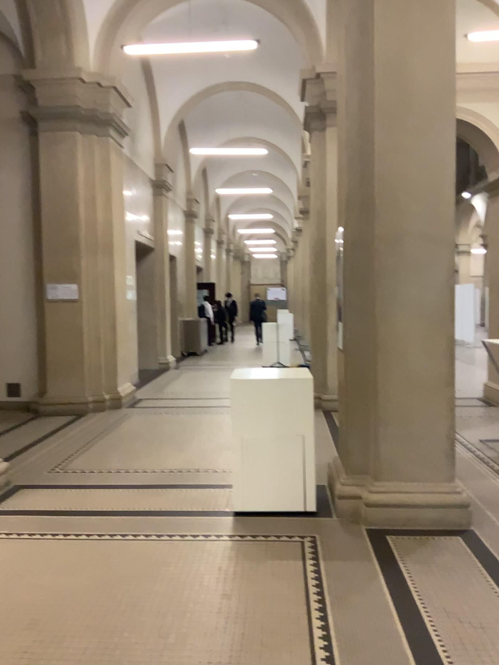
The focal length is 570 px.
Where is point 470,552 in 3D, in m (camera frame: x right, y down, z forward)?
(1.33, 1.32, 3.44)

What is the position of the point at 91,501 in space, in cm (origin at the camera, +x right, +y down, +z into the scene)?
(-119, 127, 431)

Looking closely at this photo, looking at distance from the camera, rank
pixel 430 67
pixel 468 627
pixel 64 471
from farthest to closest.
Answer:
pixel 64 471 > pixel 430 67 > pixel 468 627

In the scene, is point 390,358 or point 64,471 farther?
point 64,471

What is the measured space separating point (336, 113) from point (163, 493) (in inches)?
124

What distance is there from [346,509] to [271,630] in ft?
4.94

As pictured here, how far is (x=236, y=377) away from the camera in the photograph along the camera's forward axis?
13.9 ft

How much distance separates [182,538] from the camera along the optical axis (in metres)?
3.66

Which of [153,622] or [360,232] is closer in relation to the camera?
[153,622]

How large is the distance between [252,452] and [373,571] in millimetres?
1222

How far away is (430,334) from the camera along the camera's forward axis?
3.94 m

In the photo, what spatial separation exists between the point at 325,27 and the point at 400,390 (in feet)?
8.78

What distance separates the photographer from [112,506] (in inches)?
166

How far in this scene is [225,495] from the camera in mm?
4400

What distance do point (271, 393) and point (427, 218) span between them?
5.33ft

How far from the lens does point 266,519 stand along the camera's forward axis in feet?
13.1

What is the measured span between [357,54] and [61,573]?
3.82 metres

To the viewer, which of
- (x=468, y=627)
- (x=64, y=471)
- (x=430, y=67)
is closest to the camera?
(x=468, y=627)

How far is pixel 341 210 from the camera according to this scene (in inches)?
162

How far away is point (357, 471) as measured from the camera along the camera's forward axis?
4087mm

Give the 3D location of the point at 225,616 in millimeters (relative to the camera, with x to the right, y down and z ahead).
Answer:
(-114, 1375, 2783)

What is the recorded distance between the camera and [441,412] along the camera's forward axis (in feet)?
13.1
